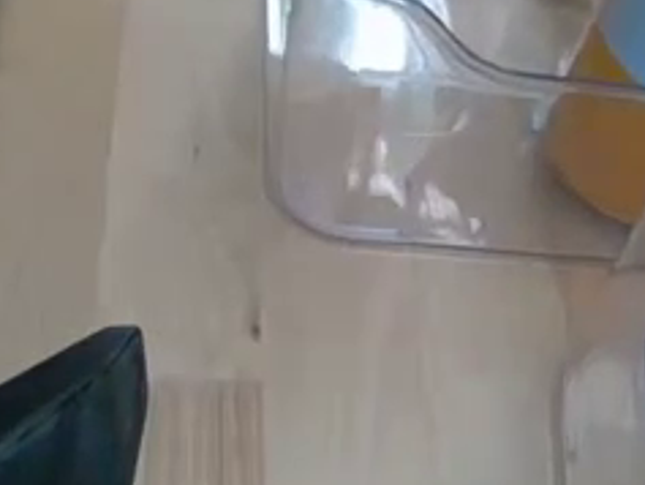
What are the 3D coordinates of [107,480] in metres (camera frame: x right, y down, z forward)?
(-0.022, 0.025, 0.095)

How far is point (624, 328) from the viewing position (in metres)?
0.28

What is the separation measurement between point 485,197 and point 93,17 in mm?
158

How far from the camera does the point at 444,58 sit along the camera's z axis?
33.9 centimetres

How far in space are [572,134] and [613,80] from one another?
0.131 feet

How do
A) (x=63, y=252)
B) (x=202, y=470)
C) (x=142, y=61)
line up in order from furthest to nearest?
(x=142, y=61) → (x=63, y=252) → (x=202, y=470)

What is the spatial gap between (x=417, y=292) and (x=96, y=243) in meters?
0.10

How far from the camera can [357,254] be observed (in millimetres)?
283

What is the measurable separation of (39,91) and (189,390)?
12.5cm

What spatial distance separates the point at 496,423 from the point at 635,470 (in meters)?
0.04

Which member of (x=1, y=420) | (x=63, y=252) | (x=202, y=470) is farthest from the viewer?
(x=63, y=252)

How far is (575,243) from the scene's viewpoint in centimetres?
29.5

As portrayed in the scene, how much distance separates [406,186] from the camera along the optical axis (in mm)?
301

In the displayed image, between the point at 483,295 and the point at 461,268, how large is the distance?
1.2 cm

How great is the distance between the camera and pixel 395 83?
328 mm

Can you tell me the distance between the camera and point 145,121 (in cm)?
30.5

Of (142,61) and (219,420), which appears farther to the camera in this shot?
(142,61)

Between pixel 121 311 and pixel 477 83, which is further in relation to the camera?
pixel 477 83

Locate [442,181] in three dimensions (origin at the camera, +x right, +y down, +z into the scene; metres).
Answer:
(0.041, -0.021, 0.304)

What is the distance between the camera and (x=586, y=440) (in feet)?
0.84

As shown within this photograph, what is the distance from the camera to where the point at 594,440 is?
256 millimetres

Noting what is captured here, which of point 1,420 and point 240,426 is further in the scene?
point 240,426

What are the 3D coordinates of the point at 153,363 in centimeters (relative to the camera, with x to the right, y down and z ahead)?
(-4.7, 3.4, 25.4)
